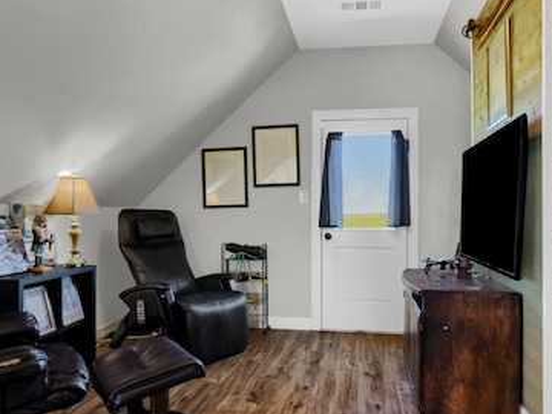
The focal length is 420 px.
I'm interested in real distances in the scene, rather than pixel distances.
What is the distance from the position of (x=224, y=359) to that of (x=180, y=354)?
1194 mm

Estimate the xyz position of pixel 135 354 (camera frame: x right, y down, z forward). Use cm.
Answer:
(-71, 76, 216)

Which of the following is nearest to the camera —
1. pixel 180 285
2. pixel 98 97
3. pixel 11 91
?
pixel 11 91

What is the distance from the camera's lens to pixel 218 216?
4.17 m

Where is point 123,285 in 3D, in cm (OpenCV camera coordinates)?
(-147, 77, 412)

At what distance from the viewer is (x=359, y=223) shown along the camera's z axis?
12.7 feet

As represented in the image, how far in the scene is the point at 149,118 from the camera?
10.2 feet

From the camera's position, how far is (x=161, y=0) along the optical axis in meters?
2.28

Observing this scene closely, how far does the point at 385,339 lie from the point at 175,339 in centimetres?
182

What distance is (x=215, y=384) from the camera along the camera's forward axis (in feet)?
8.92

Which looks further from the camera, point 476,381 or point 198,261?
point 198,261

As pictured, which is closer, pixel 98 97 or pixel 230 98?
pixel 98 97

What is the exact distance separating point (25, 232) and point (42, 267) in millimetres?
298

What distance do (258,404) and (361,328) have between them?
5.60 ft

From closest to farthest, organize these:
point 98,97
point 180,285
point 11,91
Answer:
point 11,91 → point 98,97 → point 180,285

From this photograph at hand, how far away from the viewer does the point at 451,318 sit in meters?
2.09

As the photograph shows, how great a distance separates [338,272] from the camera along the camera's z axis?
12.8 ft

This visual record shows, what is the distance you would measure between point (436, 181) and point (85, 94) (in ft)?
9.54

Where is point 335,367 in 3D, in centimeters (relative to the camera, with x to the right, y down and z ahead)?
(43, 116, 300)

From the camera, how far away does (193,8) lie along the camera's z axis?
98.3 inches

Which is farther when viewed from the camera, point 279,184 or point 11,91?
point 279,184

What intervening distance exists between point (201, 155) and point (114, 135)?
50.8 inches

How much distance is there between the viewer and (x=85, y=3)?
6.41 ft
